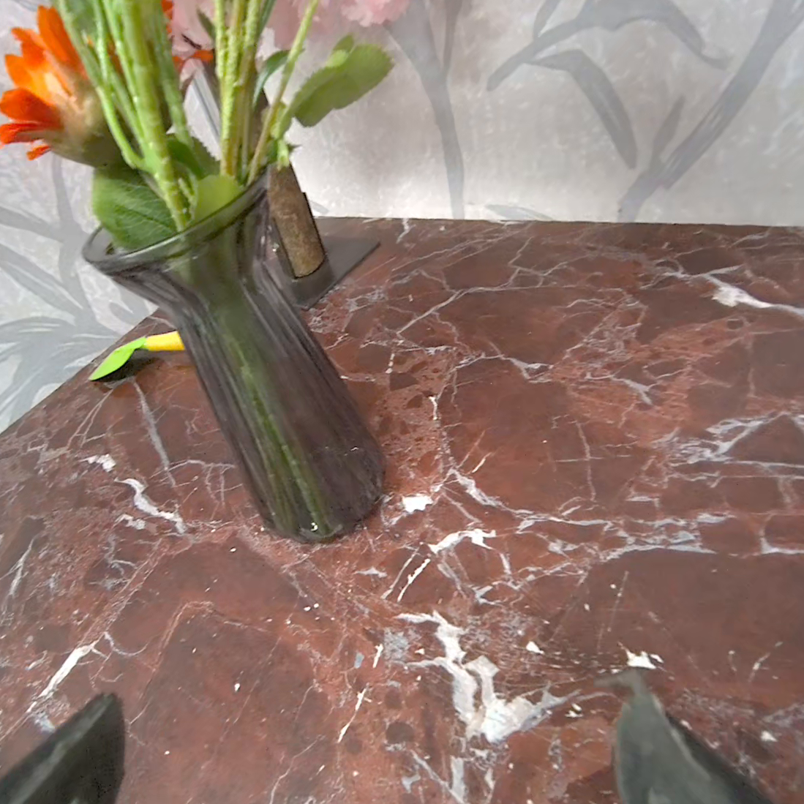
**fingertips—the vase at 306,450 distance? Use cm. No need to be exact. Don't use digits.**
twenty-one centimetres

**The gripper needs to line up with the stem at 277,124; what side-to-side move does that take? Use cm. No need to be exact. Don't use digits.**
four centimetres to the left

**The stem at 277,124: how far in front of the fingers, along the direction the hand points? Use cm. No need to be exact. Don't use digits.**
twenty centimetres

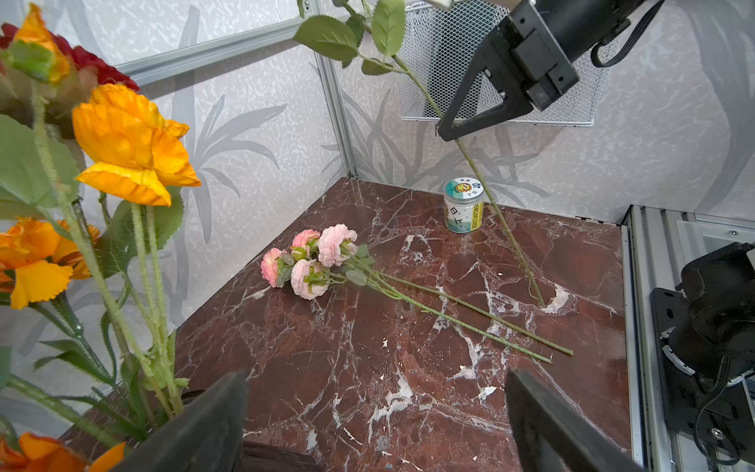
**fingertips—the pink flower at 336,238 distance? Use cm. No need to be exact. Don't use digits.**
thirty-nine centimetres

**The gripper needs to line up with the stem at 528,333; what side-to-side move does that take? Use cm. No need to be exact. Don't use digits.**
twenty-three centimetres to the right

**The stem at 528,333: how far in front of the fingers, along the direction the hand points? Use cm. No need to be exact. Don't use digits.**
twenty-three centimetres

